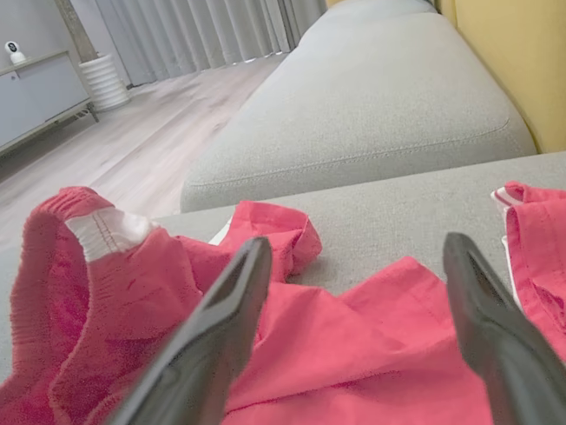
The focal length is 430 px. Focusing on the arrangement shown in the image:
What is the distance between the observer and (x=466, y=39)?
1.118 meters

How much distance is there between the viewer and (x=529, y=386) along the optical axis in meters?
0.063

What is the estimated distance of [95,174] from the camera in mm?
2124

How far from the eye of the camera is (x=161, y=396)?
0.223ft

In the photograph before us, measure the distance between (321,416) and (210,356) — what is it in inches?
6.17

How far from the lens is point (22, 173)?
2.552 m

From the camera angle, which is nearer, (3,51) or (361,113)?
(361,113)

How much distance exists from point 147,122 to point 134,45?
5.325 ft

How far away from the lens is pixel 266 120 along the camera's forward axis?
2.520ft

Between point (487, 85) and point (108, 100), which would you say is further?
point (108, 100)

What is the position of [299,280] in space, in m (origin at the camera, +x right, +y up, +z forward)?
(0.012, -0.050, 0.318)

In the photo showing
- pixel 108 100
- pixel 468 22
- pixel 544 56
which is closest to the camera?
pixel 544 56

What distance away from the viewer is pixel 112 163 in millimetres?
2207

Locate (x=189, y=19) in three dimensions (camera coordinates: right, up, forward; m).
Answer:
(-0.783, 1.646, 3.810)

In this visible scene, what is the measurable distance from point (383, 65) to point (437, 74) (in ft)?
0.463

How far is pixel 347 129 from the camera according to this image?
652 millimetres

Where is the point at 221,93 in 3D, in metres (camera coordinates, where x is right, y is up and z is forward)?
(-0.393, 0.783, 2.917)

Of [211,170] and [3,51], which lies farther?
[3,51]

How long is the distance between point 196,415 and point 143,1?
4327 mm

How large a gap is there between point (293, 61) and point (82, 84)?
7.902 feet

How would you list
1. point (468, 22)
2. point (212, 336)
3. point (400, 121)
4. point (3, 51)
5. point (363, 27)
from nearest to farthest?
point (212, 336), point (400, 121), point (468, 22), point (363, 27), point (3, 51)

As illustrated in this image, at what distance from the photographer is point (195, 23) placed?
3.813m

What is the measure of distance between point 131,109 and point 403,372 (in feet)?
11.214
